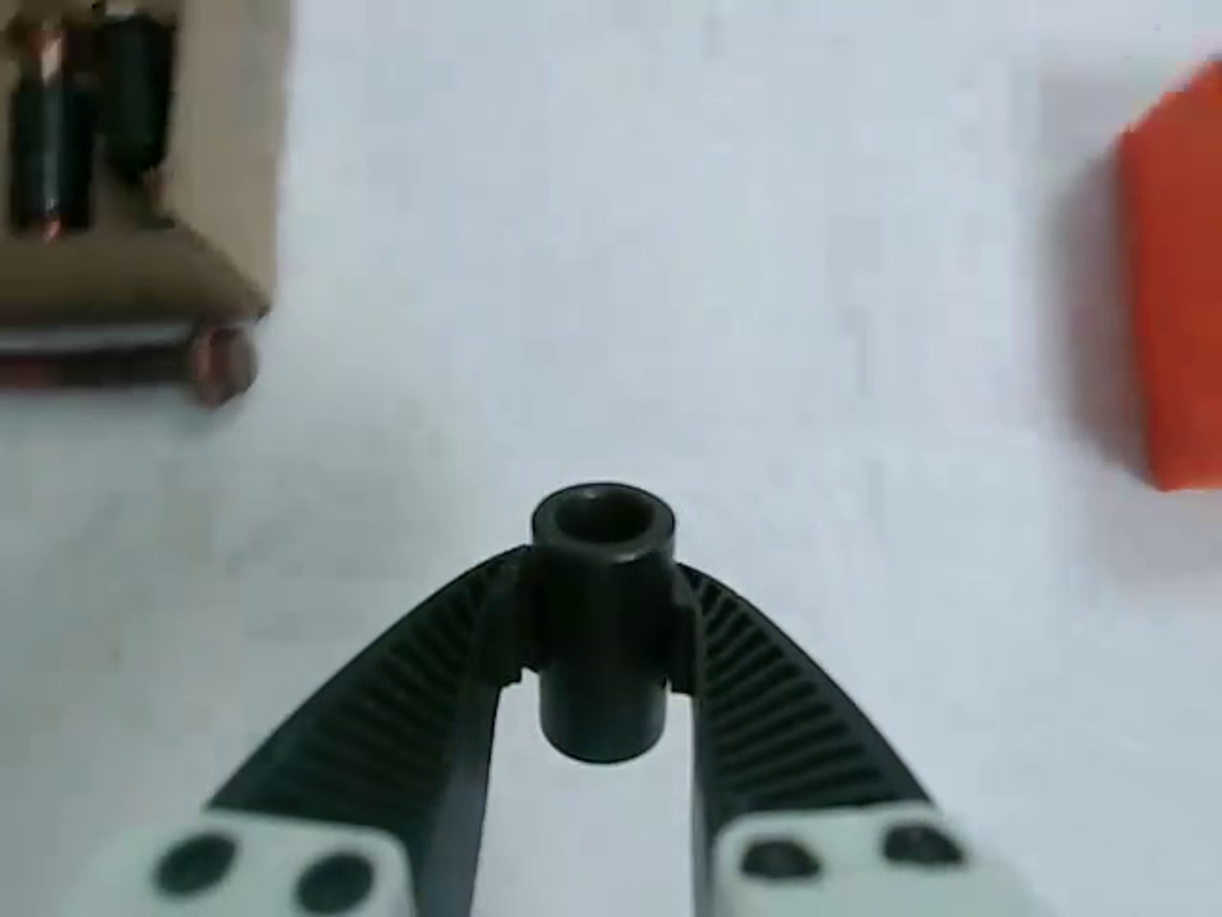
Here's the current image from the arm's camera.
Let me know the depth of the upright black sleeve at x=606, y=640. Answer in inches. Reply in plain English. Relative to the camera, the upright black sleeve at x=606, y=640 sits at a depth of 4.8 inches.
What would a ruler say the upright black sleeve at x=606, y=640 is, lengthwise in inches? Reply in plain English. The length of the upright black sleeve at x=606, y=640 is about 1.7 inches.
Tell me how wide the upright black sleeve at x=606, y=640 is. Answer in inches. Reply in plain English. The physical width of the upright black sleeve at x=606, y=640 comes out to 1.0 inches.
